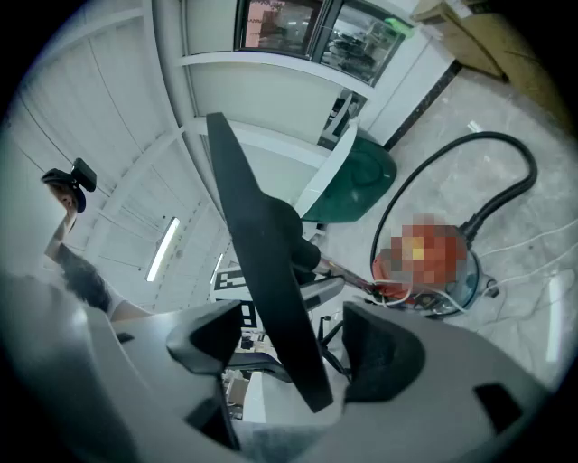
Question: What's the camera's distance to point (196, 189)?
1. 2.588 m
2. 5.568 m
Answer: 1.

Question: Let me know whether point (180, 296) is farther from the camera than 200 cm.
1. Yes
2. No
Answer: 1.

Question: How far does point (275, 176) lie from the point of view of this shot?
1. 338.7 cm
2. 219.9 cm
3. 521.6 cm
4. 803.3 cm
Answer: 2.

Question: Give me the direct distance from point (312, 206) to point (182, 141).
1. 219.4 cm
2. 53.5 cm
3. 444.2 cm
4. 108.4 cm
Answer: 1.

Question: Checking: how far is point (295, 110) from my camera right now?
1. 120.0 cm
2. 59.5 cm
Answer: 1.

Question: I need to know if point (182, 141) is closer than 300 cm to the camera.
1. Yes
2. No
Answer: 1.

